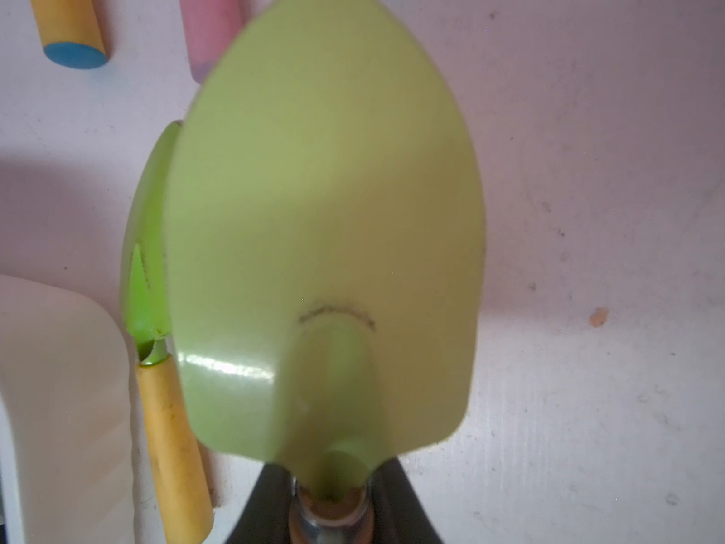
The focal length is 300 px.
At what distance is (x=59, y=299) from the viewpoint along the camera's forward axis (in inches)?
5.62

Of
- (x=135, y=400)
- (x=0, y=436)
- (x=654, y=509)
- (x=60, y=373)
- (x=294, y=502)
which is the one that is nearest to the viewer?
(x=294, y=502)

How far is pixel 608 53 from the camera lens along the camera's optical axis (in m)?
0.12

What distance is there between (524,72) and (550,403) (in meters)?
0.13

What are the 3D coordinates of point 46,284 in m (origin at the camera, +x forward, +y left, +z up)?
(0.172, 0.201, -0.007)

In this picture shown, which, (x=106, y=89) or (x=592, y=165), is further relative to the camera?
(x=106, y=89)

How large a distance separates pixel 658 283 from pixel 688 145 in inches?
1.87

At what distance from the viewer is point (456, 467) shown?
15.2 cm

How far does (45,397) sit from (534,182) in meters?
0.22

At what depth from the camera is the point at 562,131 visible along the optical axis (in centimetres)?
12.9

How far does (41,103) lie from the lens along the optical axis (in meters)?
0.16

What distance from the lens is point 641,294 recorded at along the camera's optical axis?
0.13 m

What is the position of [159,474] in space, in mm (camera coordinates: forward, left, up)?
(148, 106, -98)

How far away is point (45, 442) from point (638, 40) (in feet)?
0.89

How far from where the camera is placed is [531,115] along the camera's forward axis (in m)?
0.13

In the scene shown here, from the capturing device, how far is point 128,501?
171 mm

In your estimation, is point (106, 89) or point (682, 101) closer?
point (682, 101)

